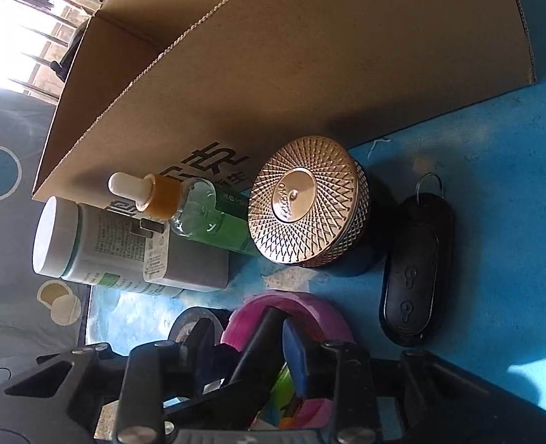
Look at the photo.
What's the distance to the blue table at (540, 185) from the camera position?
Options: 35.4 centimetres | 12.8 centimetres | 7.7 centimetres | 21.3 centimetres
12.8 centimetres
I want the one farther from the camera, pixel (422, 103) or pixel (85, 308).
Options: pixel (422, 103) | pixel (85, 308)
pixel (85, 308)
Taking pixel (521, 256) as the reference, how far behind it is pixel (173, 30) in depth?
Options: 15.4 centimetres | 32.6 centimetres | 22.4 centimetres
22.4 centimetres
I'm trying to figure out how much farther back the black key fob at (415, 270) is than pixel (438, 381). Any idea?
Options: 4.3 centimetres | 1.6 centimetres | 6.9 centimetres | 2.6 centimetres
6.9 centimetres
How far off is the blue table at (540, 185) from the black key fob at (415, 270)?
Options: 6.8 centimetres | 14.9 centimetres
6.8 centimetres
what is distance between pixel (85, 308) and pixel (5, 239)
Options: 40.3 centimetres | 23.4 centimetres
40.3 centimetres
